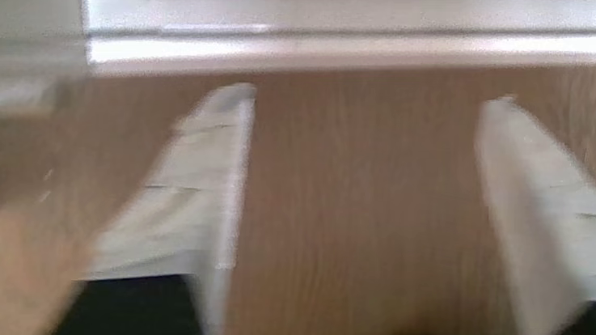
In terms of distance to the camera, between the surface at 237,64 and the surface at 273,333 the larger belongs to the surface at 273,333.
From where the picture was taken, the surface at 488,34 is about 53 cm away.
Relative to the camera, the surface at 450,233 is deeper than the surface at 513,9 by 11 cm.
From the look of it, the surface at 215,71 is 52 cm from the camera.
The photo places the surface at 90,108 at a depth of 54 cm.
